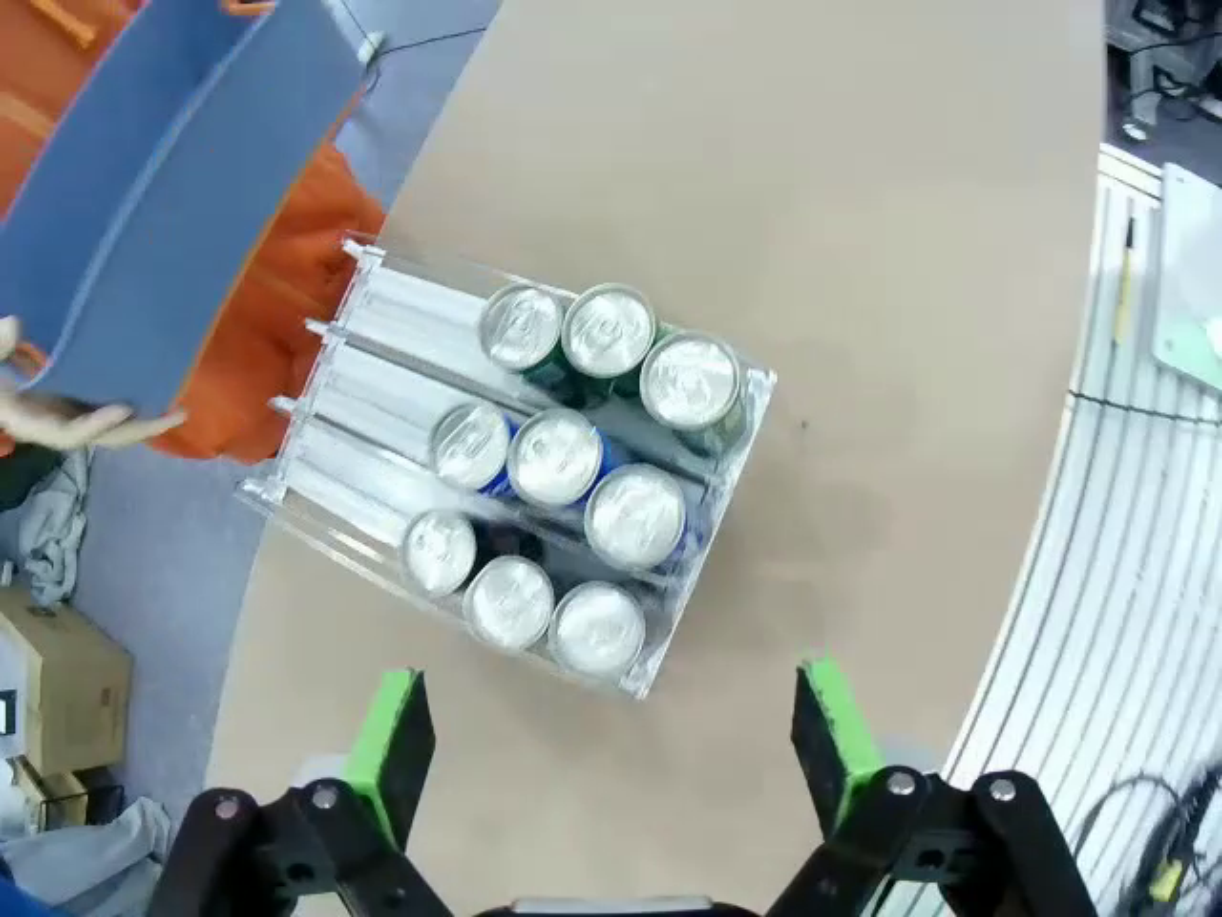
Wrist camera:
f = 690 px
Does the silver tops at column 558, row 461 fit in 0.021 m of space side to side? Nope.
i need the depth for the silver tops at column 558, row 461 366 mm.
